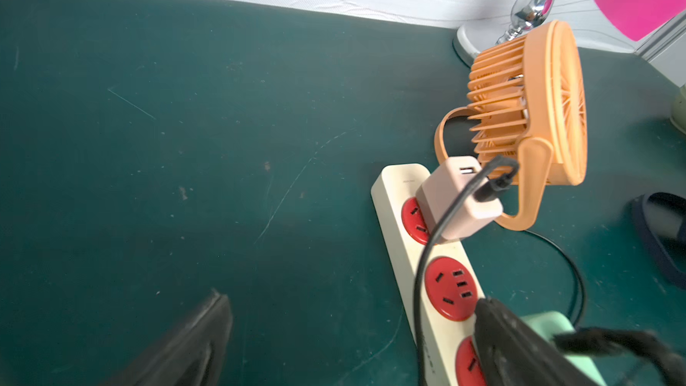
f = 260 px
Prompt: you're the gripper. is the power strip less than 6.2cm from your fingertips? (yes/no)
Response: No

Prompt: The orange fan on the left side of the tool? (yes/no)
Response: No

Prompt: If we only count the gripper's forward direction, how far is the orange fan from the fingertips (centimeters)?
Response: 12.4

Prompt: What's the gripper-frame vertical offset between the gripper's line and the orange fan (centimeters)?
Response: 5.3 up

